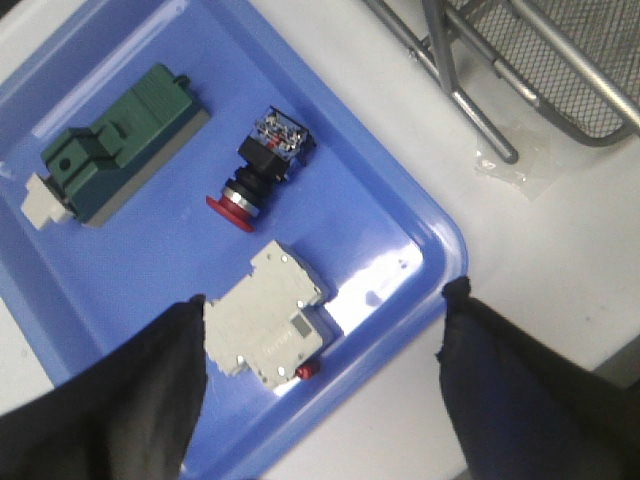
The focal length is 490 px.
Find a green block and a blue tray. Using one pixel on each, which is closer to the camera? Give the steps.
Green block: pixel (98, 164), depth: about 32.3 cm
Blue tray: pixel (81, 287), depth: about 36.3 cm
Depths: 32.3 < 36.3
Closer: green block
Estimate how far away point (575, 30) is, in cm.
30.9
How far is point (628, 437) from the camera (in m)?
0.062
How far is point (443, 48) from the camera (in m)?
0.274
